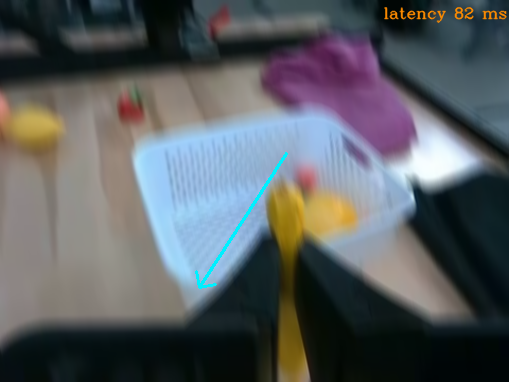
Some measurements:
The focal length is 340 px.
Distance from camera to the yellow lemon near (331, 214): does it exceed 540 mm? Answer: No
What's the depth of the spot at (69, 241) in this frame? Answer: Roughly 316 mm
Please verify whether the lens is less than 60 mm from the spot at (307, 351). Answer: No
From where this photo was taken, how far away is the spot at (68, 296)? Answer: Roughly 278 mm
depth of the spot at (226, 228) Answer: Roughly 335 mm
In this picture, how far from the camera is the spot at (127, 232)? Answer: Roughly 329 mm
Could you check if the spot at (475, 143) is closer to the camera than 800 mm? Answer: Yes
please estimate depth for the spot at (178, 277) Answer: Roughly 201 mm
